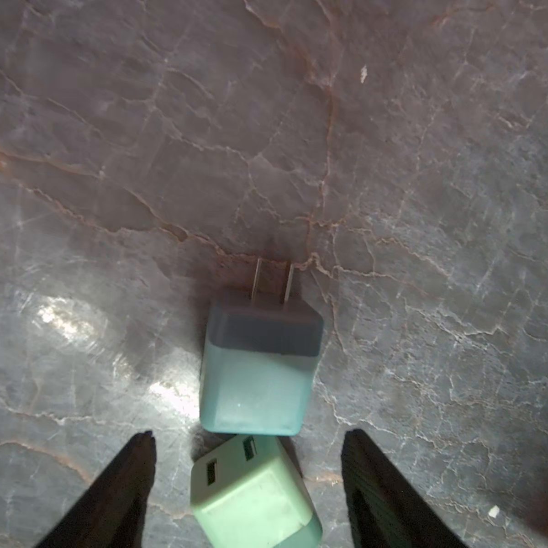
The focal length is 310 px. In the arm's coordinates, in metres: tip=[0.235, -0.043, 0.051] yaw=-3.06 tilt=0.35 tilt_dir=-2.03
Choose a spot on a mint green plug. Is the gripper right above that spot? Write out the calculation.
Mint green plug: at (255, 494)
Going straight down, the gripper lands at: (240, 411)
Gap right in the picture ≈ 0.006 m
Gap up in the picture ≈ -0.034 m
Picture right, in the arm's axes = (cos(yaw), sin(yaw)) = (cos(-3.06), sin(-3.06)) = (-0.997, -0.082)
Picture up, in the arm's axes = (-sin(yaw), cos(yaw)) = (0.082, -0.997)
Move = gap right * picture right + gap up * picture up = 0.006 * (-0.997, -0.082) + (-0.034) * (0.082, -0.997) = (-0.009, 0.033) m
Target = tip + move = (0.235, -0.043) + (-0.009, 0.033) = (0.226, -0.010) m
Distance to move = sqrt((-0.009)^2 + 0.033^2) = 0.034 m
Lined up (within 0.02 m)? 0.034 >= 0.02, so no
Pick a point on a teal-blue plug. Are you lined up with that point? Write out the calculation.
Teal-blue plug: at (257, 371)
Going straight down, the gripper lands at: (240, 411)
Gap right in the picture ≈ 0.007 m
Gap up in the picture ≈ 0.014 m
Picture right, in the arm's axes = (cos(yaw), sin(yaw)) = (cos(-3.06), sin(-3.06)) = (-0.997, -0.082)
Picture up, in the arm's axes = (-sin(yaw), cos(yaw)) = (0.082, -0.997)
Move = gap right * picture right + gap up * picture up = 0.007 * (-0.997, -0.082) + 0.014 * (0.082, -0.997) = (-0.006, -0.015) m
Target = tip + move = (0.235, -0.043) + (-0.006, -0.015) = (0.229, -0.058) m
Distance to move = sqrt((-0.006)^2 + (-0.015)^2) = 0.016 m
Lined up (within 0.02 m)? 0.016 < 0.02, so yes
